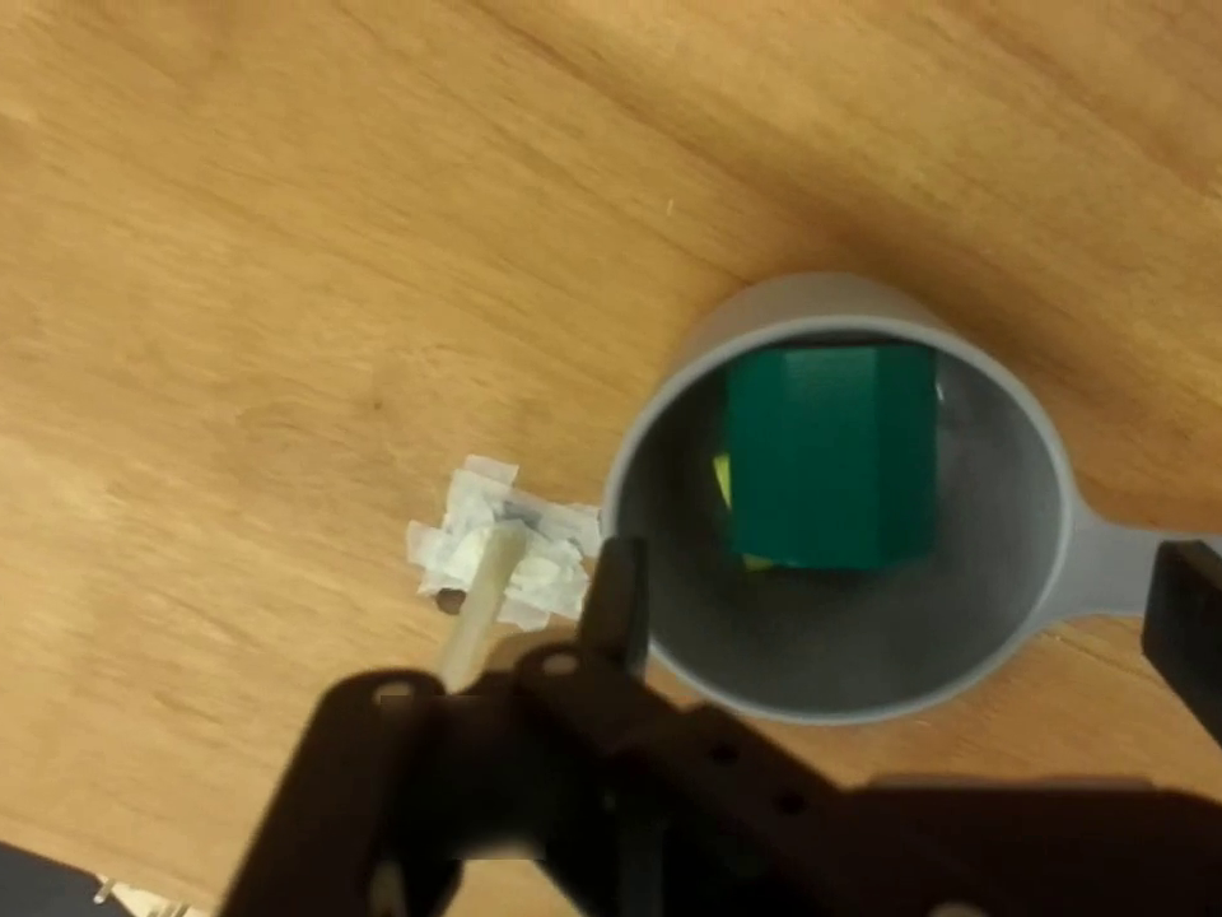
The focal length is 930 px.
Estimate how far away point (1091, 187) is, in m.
0.201
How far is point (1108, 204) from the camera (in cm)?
20.3
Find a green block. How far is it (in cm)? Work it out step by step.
Pixel: (825, 459)
Opposite edges: (831, 347), (831, 569)
Apparent size = 569 - 347 = 222 px
Real size: about 4.3 cm
Depth = focal length * real size / apparent size = 930 * 4.3 / 222 = 18.0 cm
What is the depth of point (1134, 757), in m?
0.269
